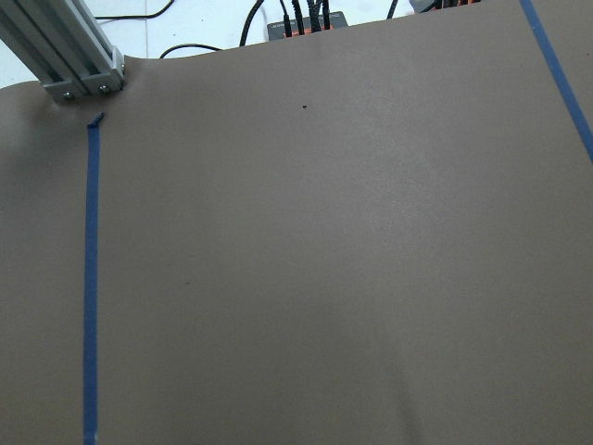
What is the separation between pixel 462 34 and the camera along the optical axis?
1.261 feet

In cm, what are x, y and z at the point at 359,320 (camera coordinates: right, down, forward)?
(4.4, 7.0, 30.0)

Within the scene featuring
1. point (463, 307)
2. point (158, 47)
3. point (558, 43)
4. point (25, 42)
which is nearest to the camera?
point (463, 307)

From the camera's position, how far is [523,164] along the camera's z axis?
33.4 cm

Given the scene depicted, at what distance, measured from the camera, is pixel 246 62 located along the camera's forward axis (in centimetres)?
39.2

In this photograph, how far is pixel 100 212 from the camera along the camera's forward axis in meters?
0.348

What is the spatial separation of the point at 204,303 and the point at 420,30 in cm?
30.5

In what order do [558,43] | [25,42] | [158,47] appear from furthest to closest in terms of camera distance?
[158,47]
[558,43]
[25,42]

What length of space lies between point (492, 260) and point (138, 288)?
0.261 m

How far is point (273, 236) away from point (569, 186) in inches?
8.96

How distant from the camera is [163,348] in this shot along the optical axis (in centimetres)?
30.4

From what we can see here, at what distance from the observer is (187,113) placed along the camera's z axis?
1.235ft

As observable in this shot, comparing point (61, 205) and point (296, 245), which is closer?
point (296, 245)

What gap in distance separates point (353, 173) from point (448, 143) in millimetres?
81

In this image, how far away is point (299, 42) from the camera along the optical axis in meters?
0.396

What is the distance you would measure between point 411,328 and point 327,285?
6.5 cm

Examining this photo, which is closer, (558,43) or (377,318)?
(377,318)

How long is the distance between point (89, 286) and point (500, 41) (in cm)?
40.1

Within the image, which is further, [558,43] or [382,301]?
[558,43]

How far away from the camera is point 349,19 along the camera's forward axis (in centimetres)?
53.8

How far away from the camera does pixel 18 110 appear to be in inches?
15.43

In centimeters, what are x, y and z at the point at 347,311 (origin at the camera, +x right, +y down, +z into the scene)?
(3.6, 6.4, 30.3)

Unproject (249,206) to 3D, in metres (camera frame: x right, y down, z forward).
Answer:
(-0.038, -0.012, 0.339)
